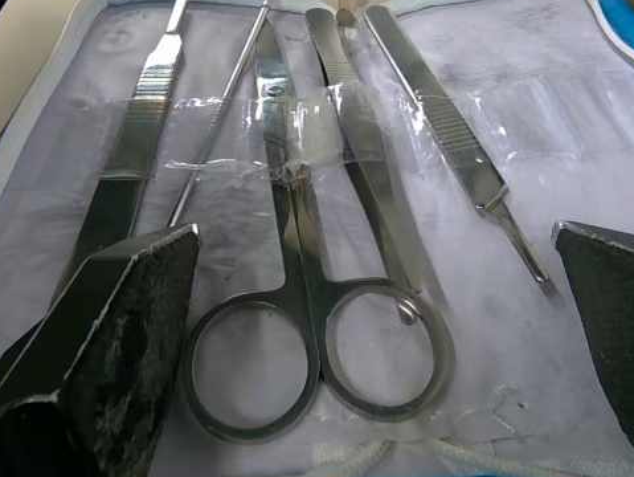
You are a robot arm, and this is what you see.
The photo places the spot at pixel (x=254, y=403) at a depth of 3.4 inches.
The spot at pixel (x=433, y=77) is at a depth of 5.3 inches.
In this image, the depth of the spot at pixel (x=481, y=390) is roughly 3.3 inches.
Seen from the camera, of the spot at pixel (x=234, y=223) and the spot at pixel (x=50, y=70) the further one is the spot at pixel (x=50, y=70).
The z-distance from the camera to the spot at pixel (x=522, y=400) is 3.3 inches.
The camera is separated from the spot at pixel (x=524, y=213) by 4.2 inches.
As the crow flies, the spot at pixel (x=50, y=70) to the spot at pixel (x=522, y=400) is 5.6 inches.
